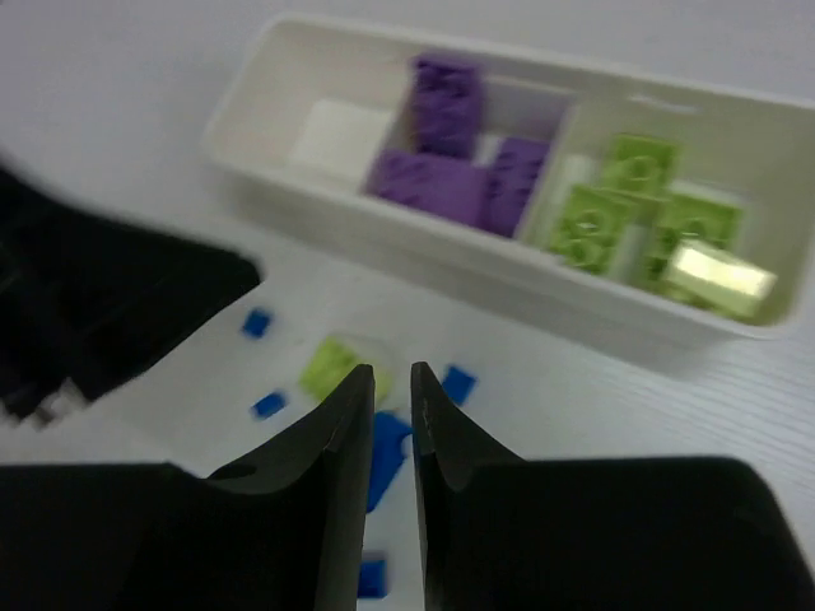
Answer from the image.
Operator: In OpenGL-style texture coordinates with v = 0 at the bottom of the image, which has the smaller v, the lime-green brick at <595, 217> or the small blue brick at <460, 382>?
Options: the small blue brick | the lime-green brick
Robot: the small blue brick
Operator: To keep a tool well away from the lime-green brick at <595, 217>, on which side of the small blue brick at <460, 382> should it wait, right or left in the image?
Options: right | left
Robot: left
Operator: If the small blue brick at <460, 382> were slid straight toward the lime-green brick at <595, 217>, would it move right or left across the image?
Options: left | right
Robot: right
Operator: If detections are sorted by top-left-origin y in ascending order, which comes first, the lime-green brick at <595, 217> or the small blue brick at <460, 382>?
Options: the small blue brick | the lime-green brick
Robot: the lime-green brick
